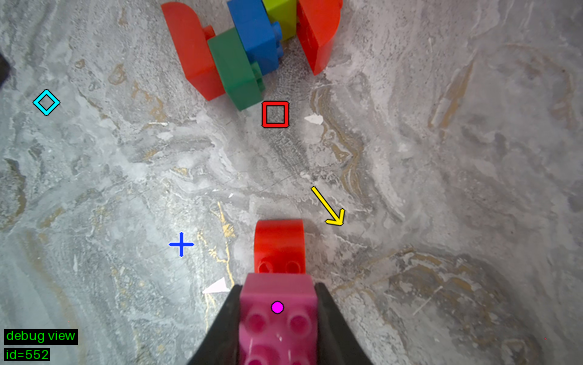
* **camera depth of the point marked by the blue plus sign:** 15.0 cm.
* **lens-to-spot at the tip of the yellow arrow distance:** 14.2 cm.
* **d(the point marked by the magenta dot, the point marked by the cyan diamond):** 22.9 cm.
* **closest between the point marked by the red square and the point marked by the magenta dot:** The point marked by the magenta dot.
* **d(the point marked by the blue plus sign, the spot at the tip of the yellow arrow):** 11.6 cm.
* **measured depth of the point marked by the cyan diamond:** 16.2 cm.
